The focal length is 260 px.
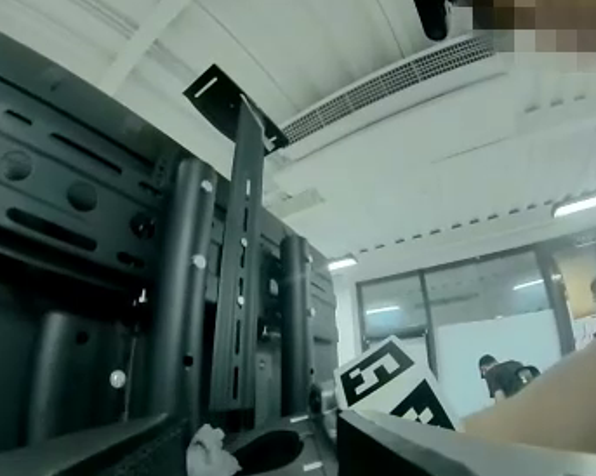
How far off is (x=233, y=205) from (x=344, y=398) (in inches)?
12.25

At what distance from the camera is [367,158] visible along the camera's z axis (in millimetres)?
1825

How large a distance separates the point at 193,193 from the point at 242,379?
0.233 meters

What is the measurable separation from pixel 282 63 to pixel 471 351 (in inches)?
147.02

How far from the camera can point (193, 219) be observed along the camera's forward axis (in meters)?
0.259

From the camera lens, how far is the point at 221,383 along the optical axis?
0.265 meters

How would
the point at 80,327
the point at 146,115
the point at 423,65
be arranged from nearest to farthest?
the point at 80,327
the point at 423,65
the point at 146,115

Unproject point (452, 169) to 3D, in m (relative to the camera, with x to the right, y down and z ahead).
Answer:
(1.458, -0.681, 2.388)

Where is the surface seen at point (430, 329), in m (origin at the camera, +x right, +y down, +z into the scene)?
(1.860, 1.196, 3.360)

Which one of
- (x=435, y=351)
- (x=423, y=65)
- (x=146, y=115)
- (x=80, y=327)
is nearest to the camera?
(x=80, y=327)

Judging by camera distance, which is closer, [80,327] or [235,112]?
[80,327]

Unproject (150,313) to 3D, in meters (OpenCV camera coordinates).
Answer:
(-0.135, 0.066, 0.210)

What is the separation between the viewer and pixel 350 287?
4.048m

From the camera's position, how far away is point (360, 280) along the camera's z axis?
4.204 metres

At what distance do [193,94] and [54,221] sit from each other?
485 millimetres

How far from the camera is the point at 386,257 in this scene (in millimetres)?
3833

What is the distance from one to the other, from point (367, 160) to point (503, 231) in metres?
2.517

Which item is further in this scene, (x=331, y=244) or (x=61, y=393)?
(x=331, y=244)

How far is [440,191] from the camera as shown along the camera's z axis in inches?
105.79

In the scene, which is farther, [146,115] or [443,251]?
[443,251]

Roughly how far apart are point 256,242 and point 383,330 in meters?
3.762

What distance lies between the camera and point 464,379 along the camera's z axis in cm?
285.5

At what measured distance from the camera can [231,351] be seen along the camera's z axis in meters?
0.296
